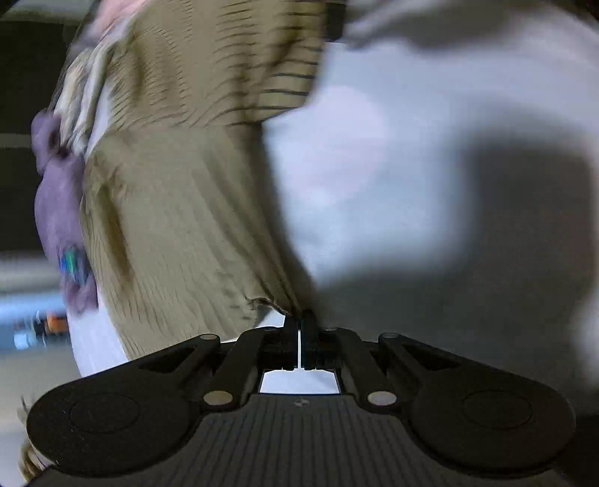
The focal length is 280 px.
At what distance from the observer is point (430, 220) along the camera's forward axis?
124 mm

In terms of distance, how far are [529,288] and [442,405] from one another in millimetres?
88

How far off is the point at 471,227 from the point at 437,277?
3.0 centimetres

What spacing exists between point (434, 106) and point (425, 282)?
90mm

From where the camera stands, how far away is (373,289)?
144mm

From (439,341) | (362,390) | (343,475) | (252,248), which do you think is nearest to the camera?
(343,475)

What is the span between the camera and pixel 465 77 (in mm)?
103

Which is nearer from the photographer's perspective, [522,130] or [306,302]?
[522,130]

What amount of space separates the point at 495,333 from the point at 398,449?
0.099 meters

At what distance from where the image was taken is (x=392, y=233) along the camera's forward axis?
136 millimetres

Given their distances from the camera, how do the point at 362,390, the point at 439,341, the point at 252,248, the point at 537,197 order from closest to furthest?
the point at 362,390
the point at 537,197
the point at 439,341
the point at 252,248

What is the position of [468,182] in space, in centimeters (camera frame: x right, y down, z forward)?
(7.9, -2.9, 11.2)

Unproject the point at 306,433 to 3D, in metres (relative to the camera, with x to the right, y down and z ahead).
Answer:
(0.001, 0.040, 0.048)

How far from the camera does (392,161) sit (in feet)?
0.434

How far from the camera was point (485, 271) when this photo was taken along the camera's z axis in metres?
0.110

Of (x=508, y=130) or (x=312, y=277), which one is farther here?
(x=312, y=277)

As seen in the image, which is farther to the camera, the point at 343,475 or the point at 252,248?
the point at 252,248

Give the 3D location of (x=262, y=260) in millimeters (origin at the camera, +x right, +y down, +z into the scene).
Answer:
(-22, 9, 150)

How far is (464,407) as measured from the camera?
4.9 cm

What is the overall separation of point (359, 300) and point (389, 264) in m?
0.027

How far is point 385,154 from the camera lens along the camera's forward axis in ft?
0.439

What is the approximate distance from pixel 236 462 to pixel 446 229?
0.410 feet

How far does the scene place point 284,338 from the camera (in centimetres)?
9.8
